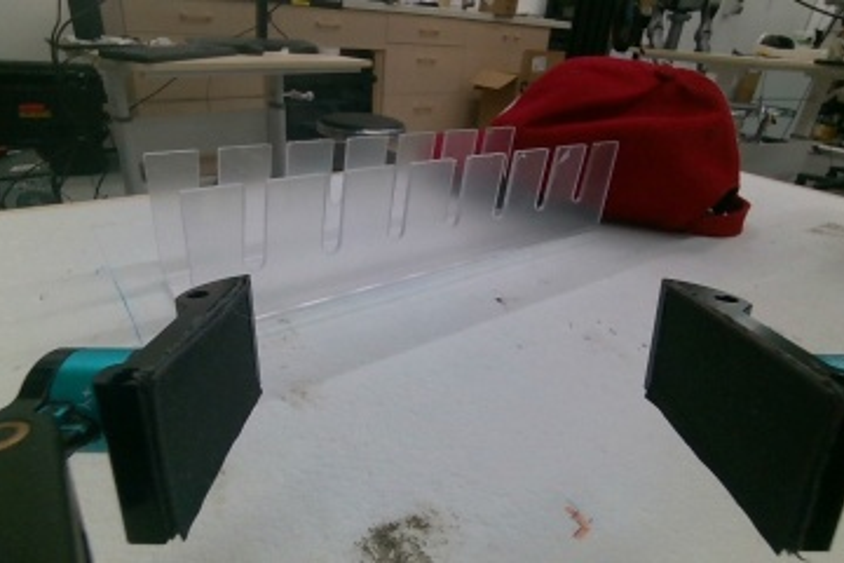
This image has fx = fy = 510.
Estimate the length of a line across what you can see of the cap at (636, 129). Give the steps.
Physical size ≈ 18.5 cm
Edges: (553, 66), (745, 213)
Size in pixels = sqrt((745 - 553)^2 + (213 - 66)^2) = 242 px
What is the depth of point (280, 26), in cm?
234.6
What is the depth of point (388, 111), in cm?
285.4
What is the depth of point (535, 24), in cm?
305.8
